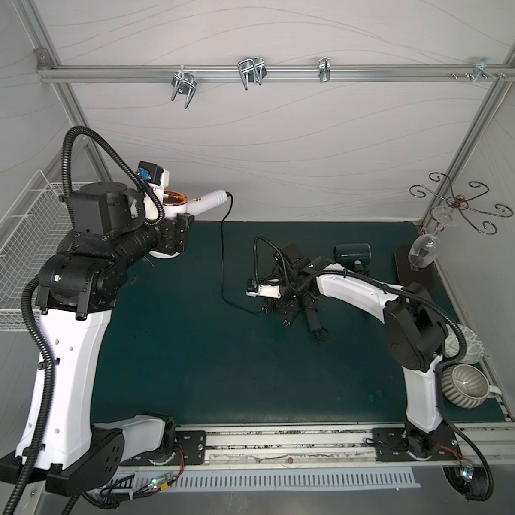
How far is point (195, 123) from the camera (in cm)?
94.2
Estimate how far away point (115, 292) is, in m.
0.411
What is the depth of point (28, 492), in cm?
69.3
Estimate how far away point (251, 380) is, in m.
0.879
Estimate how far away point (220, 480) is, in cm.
71.3
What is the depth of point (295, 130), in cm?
98.1
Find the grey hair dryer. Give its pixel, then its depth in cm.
(309, 297), 97.7 cm
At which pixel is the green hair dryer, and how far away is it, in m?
(362, 251), 1.065 m
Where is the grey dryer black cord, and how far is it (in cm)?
(288, 323), 95.5 cm
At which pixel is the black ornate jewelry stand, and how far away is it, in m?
(455, 210), 0.852 m
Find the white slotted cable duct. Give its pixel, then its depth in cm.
(182, 480), 71.0 cm
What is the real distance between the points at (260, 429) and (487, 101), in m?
1.091
